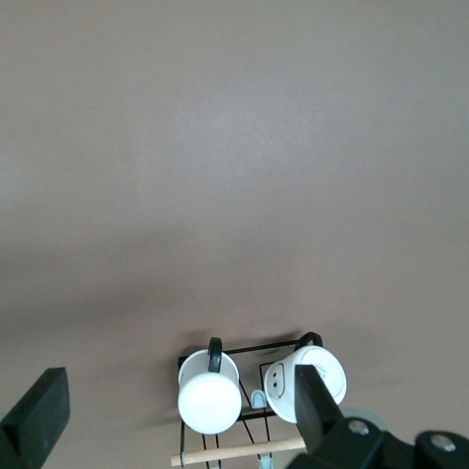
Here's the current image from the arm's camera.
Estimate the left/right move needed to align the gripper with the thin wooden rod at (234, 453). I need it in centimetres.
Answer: 5.0 centimetres right
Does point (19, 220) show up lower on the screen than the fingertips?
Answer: no
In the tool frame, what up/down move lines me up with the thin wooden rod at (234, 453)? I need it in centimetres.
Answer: 27.6 centimetres down
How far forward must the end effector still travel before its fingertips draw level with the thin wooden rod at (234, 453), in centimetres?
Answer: 31.8 centimetres
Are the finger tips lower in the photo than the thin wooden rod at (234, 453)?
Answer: no
